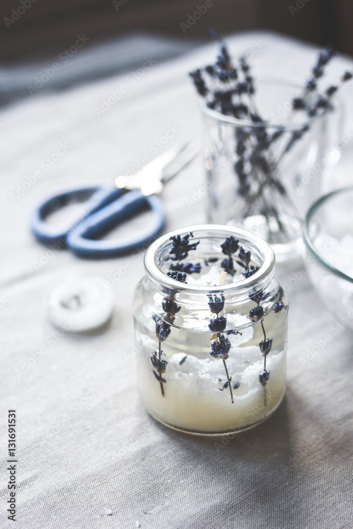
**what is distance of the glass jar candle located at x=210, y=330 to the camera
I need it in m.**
0.324m.

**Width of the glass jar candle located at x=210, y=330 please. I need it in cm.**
6.1cm.

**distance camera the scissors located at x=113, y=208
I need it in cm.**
47.9cm.

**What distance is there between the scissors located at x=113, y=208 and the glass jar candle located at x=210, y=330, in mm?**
173mm.

